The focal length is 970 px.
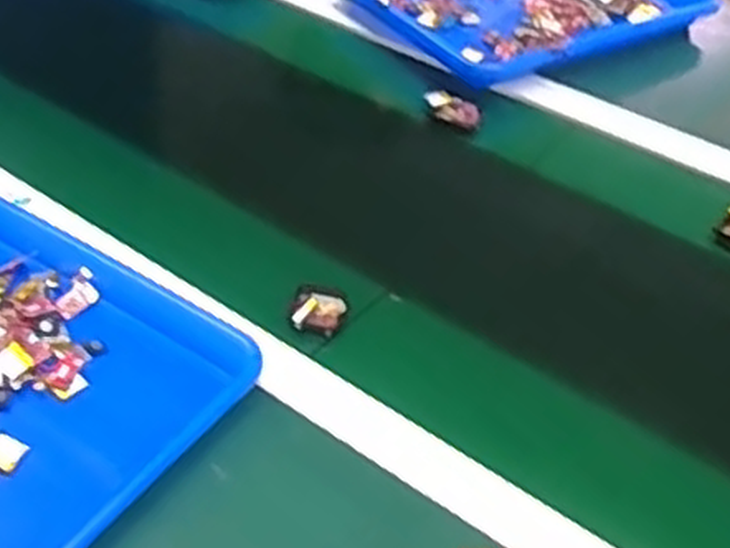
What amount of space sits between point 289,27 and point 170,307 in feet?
2.213

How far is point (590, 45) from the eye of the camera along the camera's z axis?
0.955 meters

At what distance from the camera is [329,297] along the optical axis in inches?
27.20

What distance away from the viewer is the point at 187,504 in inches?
22.42

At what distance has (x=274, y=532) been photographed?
0.574 meters

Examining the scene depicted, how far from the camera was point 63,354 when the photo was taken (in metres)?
0.615

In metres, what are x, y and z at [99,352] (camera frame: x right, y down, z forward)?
(-0.175, 0.051, 0.625)

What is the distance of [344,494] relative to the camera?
58.9 centimetres

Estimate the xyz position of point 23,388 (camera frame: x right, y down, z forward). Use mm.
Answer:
(-216, 72, 593)

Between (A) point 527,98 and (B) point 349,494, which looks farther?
(A) point 527,98

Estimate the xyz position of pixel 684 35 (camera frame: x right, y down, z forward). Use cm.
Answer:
(31.0, -23.3, 102.5)

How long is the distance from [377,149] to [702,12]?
2.944ft

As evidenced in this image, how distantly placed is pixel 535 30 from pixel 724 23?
0.235 m

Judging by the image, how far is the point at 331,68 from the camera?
1.265m

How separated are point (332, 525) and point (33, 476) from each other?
7.17 inches

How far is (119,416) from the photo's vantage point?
59.0 cm

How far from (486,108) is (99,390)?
0.455 m

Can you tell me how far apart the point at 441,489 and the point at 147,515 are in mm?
200

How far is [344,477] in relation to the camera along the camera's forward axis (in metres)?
0.594
